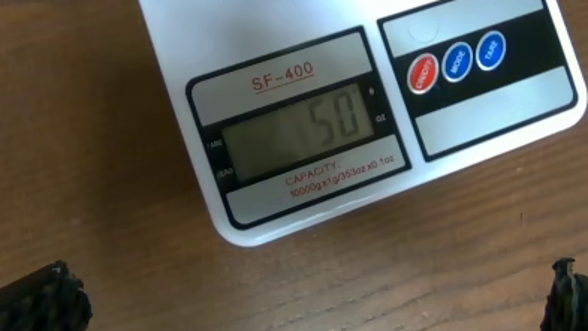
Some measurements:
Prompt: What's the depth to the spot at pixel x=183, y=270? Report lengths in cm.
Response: approximately 18.2cm

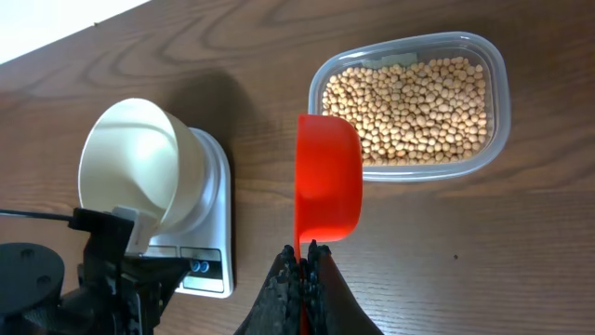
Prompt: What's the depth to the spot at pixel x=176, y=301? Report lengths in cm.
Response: approximately 42.0cm

